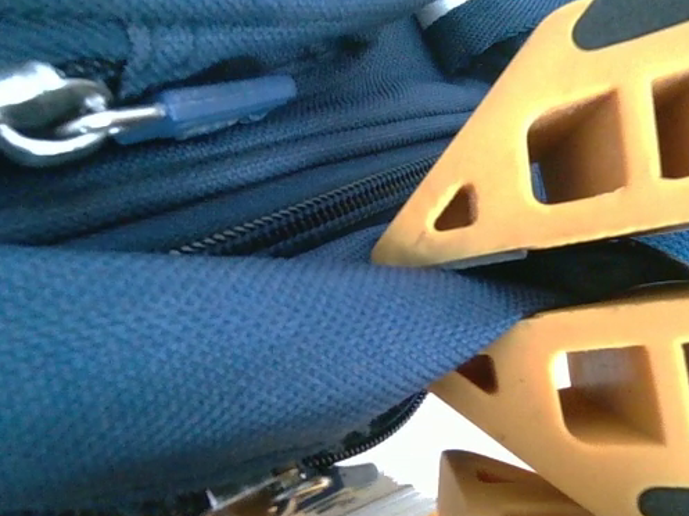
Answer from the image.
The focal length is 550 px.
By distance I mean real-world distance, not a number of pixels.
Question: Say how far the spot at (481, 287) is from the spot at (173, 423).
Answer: 3.7 centimeters

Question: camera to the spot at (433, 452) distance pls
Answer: 21.4 centimeters

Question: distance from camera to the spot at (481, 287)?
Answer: 6.3 centimeters

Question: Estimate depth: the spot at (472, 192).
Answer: 6.4 centimeters

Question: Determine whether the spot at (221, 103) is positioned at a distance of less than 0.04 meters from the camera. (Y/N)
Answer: N

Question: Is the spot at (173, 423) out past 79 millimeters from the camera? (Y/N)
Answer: N

